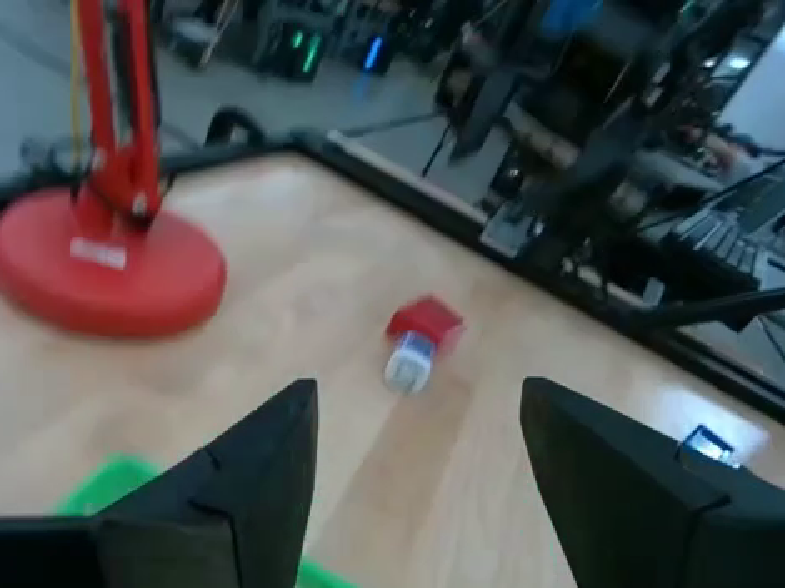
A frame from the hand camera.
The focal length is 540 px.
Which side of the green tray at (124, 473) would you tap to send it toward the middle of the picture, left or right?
Left

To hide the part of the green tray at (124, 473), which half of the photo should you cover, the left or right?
Left

